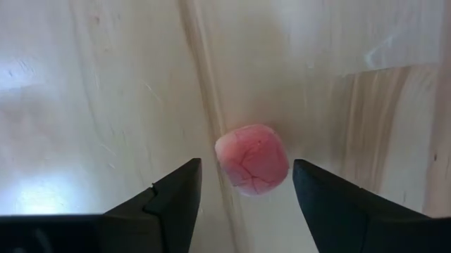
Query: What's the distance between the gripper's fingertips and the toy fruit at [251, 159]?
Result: 0.7 inches
